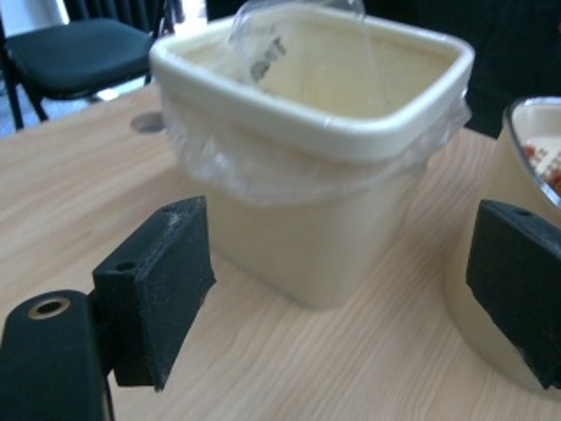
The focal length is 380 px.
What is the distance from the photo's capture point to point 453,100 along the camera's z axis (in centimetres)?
21.7

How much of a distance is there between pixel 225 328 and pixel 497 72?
3.868ft

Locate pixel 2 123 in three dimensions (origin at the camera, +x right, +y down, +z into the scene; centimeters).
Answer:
(-108.2, -34.0, 155.0)

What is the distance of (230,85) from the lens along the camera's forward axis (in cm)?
19.0

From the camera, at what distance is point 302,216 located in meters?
0.21

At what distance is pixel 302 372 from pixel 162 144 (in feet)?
0.92

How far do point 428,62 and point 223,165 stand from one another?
0.17 metres

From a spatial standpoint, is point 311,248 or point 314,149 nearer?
point 314,149

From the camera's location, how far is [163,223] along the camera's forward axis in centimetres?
8.2

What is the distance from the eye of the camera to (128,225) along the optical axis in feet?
1.05

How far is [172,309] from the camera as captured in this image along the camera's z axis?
75mm

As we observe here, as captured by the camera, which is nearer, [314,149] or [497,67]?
[314,149]

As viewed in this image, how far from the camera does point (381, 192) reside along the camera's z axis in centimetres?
20.3

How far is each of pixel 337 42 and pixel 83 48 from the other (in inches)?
38.11

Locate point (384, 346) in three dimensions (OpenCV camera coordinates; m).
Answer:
(0.069, 0.089, 0.245)

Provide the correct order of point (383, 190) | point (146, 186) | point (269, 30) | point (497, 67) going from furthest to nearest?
point (497, 67)
point (146, 186)
point (269, 30)
point (383, 190)

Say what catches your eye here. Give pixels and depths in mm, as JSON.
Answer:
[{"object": "cream square tub", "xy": [311, 148], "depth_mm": 174}]

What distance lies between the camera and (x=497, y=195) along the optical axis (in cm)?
20.5
